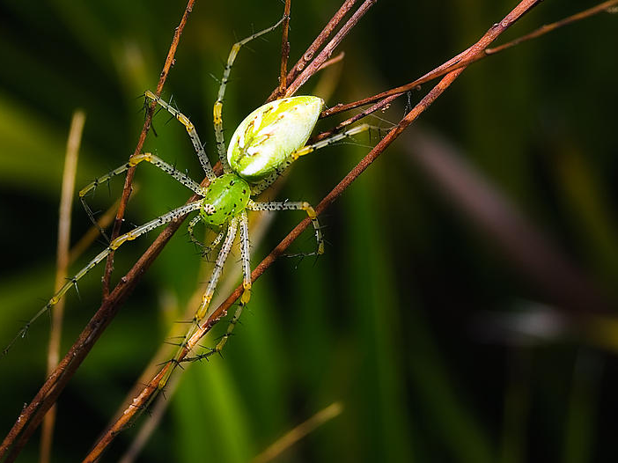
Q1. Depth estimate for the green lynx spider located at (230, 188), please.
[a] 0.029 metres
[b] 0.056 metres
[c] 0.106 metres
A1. [c] 0.106 metres

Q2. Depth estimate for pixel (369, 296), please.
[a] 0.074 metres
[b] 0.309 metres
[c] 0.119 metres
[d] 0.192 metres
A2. [c] 0.119 metres

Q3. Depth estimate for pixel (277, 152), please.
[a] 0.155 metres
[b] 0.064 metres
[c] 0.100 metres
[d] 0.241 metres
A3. [c] 0.100 metres

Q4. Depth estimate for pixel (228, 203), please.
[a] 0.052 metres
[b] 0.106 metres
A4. [b] 0.106 metres

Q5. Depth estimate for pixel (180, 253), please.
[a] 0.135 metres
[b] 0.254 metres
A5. [a] 0.135 metres

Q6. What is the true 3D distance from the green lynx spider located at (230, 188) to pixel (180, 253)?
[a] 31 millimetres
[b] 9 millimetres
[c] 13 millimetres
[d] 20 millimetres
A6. [a] 31 millimetres

